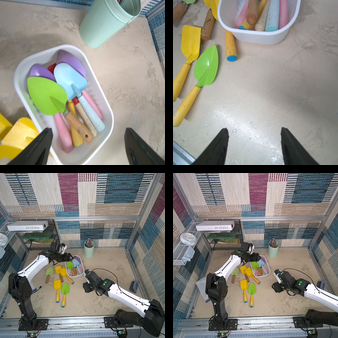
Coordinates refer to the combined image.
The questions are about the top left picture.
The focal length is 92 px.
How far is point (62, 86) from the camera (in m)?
0.22
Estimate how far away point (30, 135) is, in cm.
20.9
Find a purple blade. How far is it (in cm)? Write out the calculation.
Position in the image: (71, 59)
Opposite edges: (57, 56), (84, 68)
Size in the image = √((84 - 57)² + (68 - 56)²) = 30 px
True size ≈ 7.4 cm
Depth = focal length · true size / size in the image = 92 · 7.4 / 30 = 22.7 cm
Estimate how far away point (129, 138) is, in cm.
8.0
